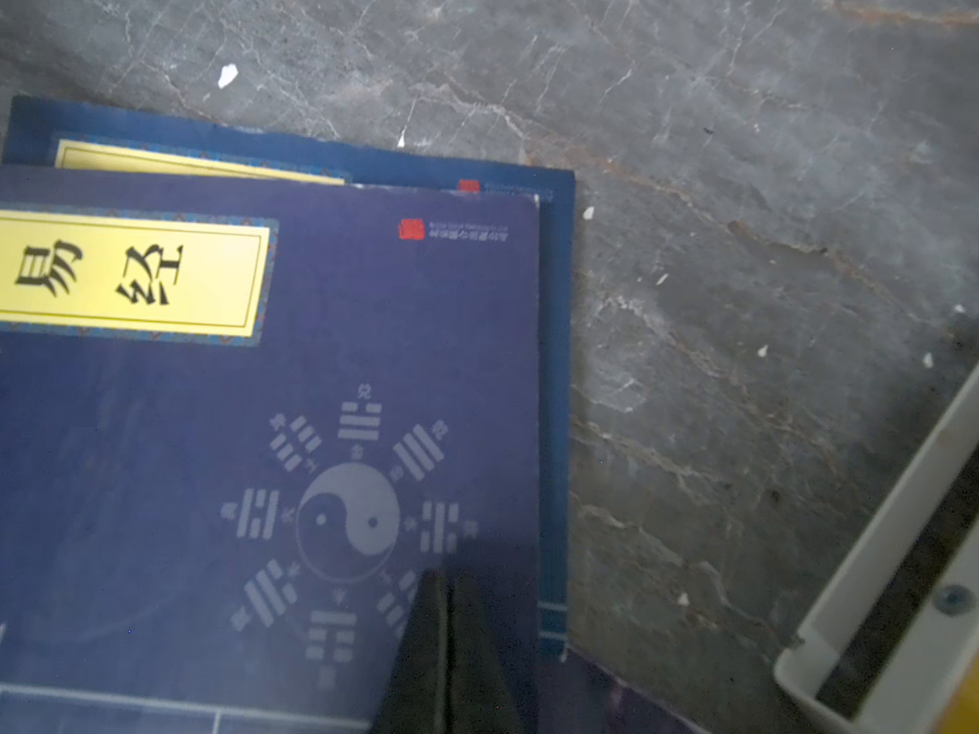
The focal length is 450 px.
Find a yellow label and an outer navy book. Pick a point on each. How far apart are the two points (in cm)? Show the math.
Yellow label: pixel (55, 269), depth: about 12.2 cm
Outer navy book: pixel (192, 393), depth: about 11.3 cm
Offset across the image: about 5.3 cm
Depth offset = 12.2 - 11.3 = 0.9 cm
Distance = sqrt(offset across the image^2 + depth offset^2) = sqrt(5.3^2 + 0.9^2) = 5.4 cm
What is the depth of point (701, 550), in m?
0.132
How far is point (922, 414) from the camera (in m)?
0.147
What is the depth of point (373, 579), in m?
0.101
